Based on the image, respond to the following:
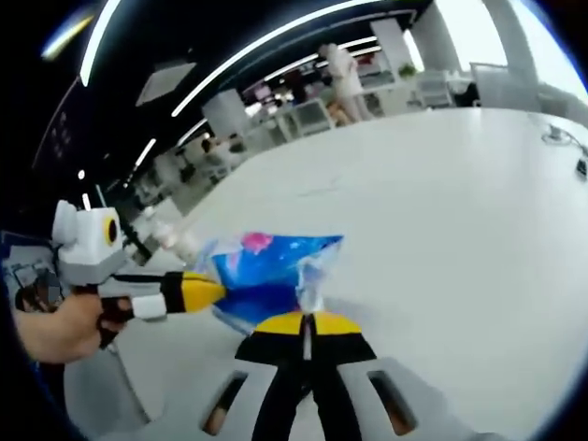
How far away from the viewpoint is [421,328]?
5.48 inches

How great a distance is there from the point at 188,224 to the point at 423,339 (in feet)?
2.63

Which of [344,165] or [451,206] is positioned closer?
[451,206]

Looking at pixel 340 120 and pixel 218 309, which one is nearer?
pixel 218 309

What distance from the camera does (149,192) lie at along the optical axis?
14.488 ft

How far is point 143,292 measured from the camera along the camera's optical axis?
123mm

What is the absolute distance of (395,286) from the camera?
0.19m

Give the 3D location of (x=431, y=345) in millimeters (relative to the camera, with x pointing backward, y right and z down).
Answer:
(-121, 124, 114)

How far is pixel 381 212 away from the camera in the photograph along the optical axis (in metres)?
0.29

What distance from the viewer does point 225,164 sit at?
307.3 centimetres

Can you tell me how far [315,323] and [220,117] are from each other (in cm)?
614.3

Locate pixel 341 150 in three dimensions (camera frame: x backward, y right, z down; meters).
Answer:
(-0.593, 0.151, -0.224)

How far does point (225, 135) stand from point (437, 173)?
5928 millimetres

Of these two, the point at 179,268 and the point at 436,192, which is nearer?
the point at 436,192

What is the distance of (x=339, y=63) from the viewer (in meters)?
1.72

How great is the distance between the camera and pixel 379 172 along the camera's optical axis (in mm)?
395

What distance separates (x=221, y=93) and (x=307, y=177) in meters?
5.84
